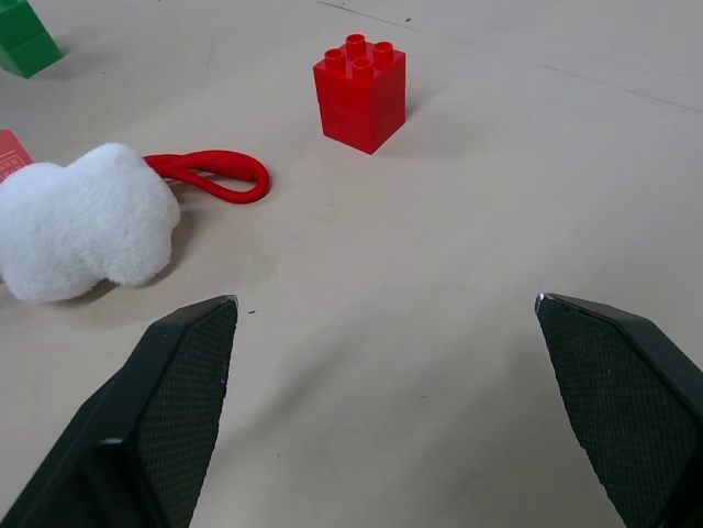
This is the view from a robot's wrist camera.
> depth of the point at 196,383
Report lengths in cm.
approx. 7.5 cm
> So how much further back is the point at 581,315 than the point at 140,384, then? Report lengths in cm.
approx. 2.1 cm
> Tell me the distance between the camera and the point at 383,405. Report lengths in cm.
approx. 13.3 cm
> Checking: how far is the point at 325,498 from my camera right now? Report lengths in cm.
approx. 11.7 cm
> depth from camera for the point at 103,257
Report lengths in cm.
approx. 15.9 cm
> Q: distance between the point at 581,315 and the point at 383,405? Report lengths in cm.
approx. 6.9 cm
